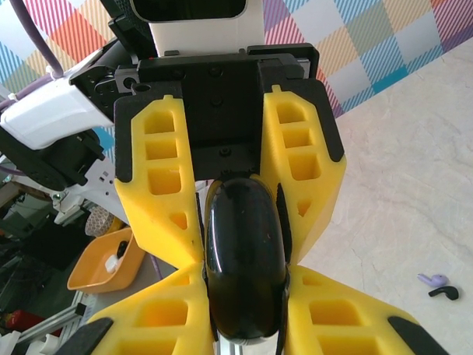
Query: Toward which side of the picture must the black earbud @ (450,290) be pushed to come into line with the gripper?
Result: left
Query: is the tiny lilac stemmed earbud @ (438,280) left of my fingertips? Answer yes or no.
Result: No.
